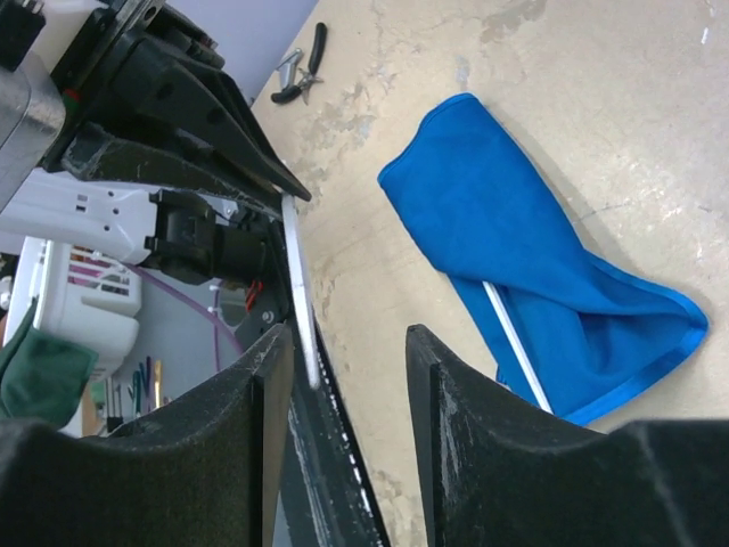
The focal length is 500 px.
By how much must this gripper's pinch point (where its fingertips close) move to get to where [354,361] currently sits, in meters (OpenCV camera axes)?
(-0.005, 0.065, 0.311)

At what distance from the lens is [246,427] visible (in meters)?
0.08

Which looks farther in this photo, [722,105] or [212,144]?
[722,105]

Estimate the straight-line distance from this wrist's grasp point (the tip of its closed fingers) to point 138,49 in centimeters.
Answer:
12.0

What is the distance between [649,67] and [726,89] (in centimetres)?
4.8

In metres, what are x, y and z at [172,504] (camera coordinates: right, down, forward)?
(-0.021, 0.026, 0.053)

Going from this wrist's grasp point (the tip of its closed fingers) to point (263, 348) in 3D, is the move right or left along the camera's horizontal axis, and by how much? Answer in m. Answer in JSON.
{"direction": "left", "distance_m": 0.019}

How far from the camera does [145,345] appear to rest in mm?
828

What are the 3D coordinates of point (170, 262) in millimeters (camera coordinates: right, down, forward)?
(-194, -11, 489)

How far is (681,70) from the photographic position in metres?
0.30

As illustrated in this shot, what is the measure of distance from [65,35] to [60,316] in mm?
693

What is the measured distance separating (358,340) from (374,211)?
12.4 cm

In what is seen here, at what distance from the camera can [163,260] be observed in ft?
1.59

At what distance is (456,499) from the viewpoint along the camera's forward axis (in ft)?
0.24

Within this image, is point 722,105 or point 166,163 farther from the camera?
point 722,105

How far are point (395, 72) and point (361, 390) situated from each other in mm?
309

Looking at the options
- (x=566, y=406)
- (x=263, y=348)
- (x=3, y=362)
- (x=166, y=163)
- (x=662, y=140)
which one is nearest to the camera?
(x=263, y=348)

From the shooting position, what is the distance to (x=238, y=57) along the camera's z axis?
2.304 ft

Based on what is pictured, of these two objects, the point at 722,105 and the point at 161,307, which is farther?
the point at 161,307

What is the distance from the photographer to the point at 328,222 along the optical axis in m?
0.53

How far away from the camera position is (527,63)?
1.246 feet

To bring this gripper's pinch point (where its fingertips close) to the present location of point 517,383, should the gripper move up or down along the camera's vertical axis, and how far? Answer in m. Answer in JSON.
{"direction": "down", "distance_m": 0.053}

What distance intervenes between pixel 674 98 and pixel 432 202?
17.0 centimetres

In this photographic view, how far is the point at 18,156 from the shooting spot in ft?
0.41

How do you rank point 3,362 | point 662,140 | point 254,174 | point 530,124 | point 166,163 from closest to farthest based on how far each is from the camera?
point 166,163, point 254,174, point 662,140, point 530,124, point 3,362

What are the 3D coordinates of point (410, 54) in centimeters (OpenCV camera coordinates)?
(4.4, -21.1, 48.0)

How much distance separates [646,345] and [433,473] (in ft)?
0.74
